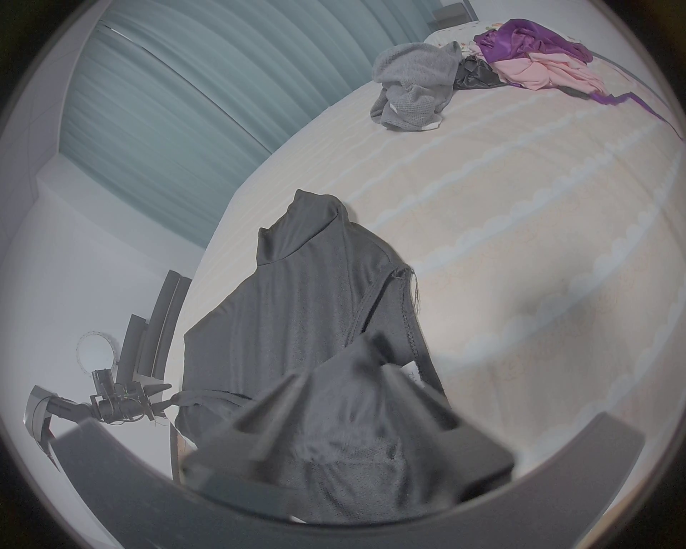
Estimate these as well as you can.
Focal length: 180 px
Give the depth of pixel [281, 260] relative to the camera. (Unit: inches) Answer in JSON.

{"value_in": 10.8}

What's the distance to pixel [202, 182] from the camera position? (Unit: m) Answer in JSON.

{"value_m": 1.441}

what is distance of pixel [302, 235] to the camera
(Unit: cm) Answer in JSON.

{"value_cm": 26.3}

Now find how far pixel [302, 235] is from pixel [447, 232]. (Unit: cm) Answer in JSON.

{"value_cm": 19.1}

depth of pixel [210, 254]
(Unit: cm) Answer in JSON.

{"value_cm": 72.2}

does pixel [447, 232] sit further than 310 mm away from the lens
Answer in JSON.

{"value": false}

